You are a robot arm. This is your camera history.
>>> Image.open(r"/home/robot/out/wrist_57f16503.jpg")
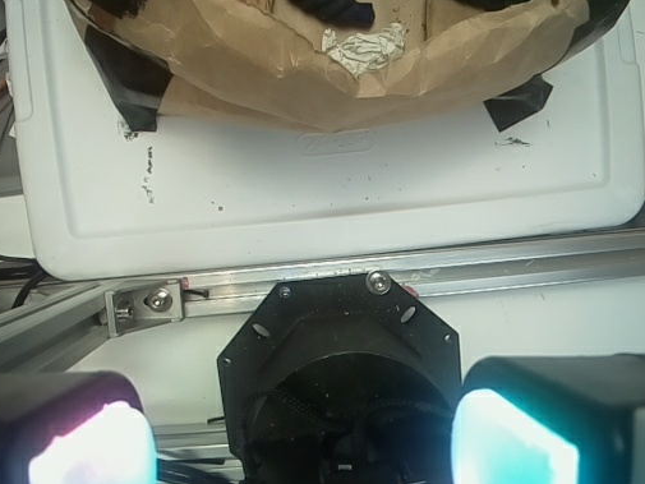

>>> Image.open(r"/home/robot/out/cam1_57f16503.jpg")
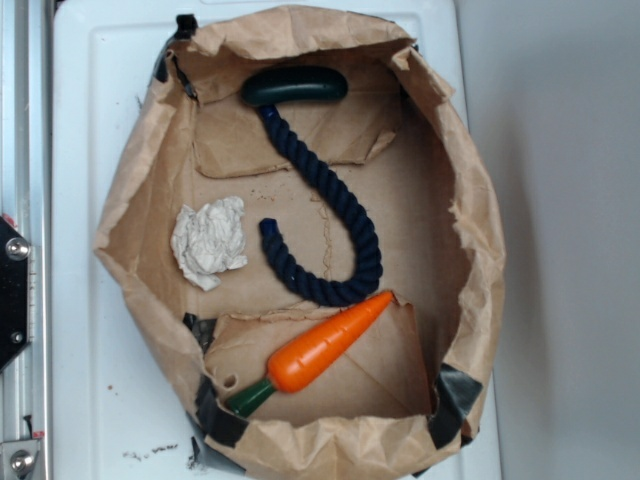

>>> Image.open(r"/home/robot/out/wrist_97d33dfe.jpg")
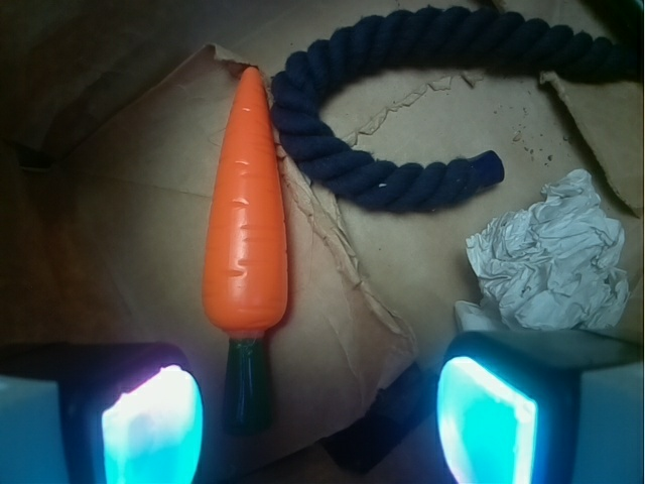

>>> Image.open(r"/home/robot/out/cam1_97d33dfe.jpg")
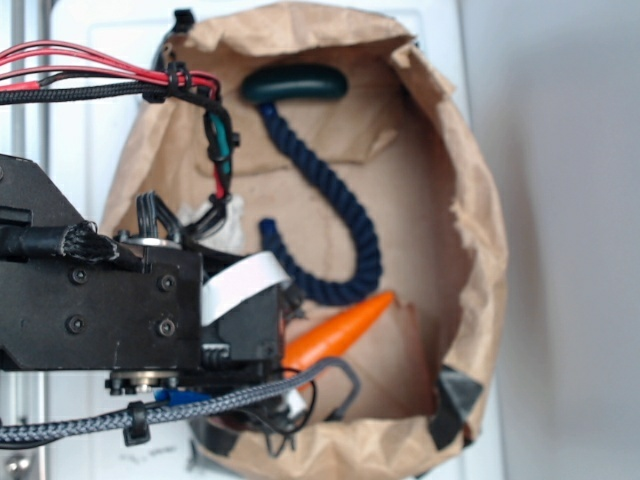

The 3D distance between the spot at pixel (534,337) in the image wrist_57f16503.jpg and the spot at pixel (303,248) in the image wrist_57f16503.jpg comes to 17 cm.
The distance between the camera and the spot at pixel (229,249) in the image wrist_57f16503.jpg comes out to 27 cm.
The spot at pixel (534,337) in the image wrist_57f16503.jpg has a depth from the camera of 29 cm.
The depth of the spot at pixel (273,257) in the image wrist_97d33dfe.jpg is 12 cm.
